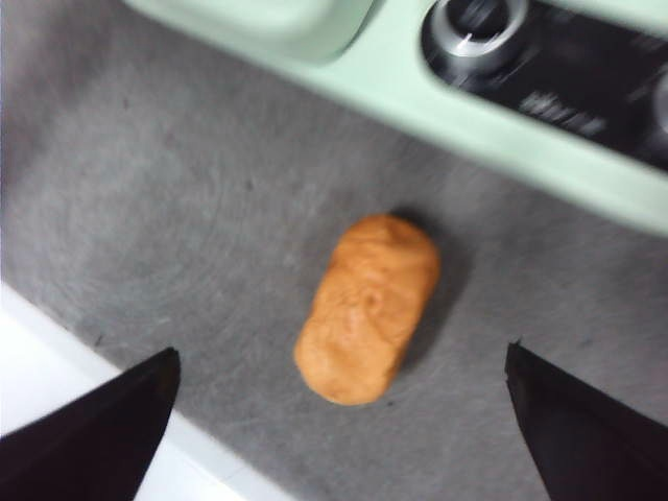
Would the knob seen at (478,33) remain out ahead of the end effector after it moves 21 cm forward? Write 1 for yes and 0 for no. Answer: 0
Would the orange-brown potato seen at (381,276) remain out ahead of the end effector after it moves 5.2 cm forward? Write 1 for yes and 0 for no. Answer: 1
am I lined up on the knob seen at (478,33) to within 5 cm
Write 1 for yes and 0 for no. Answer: 0
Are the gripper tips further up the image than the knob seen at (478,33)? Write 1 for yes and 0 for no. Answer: 0.
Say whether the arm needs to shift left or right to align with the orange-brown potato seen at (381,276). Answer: For alignment with the orange-brown potato seen at (381,276), the direction of travel is right.
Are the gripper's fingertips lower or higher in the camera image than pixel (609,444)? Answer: The gripper's fingertips are higher in the camera image.
